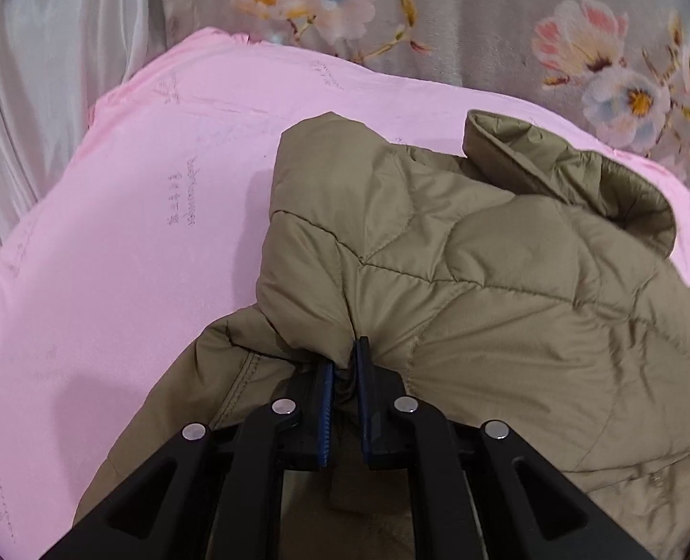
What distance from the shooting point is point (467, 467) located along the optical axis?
0.062m

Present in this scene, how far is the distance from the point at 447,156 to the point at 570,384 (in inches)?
7.72

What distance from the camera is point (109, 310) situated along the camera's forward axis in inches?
5.48

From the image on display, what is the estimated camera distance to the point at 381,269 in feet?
0.422

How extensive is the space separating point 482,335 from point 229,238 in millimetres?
162

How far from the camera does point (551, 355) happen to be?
3.93 inches

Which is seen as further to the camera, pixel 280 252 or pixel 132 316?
pixel 132 316

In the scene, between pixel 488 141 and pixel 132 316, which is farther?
pixel 488 141

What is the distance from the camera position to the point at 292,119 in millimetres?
277

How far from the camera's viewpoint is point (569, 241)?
12.5cm

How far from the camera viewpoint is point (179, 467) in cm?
4.9

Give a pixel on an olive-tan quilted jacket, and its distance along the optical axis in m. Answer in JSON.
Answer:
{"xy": [488, 297], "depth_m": 0.116}

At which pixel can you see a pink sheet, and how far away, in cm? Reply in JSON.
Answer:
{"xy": [129, 250], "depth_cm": 17.2}

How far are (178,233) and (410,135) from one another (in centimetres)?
25.7

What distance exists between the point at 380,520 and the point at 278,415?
5.6cm

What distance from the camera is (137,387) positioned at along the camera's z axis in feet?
0.382

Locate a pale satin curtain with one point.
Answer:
[33, 106]

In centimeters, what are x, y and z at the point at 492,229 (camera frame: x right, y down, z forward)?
(7.5, -2.6, 13.6)

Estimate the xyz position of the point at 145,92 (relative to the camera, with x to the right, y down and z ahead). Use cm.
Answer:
(-27.4, -25.5, 27.3)

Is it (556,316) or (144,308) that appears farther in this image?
(144,308)
